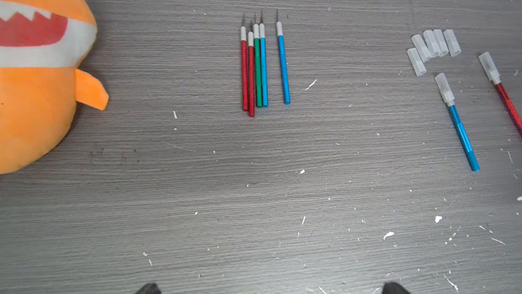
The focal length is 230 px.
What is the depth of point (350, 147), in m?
0.312
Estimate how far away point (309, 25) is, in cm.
34.2
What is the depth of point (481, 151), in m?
0.334
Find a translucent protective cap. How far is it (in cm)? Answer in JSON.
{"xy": [447, 94], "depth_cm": 33.6}
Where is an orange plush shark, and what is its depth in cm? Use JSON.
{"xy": [12, 18], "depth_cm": 20.9}
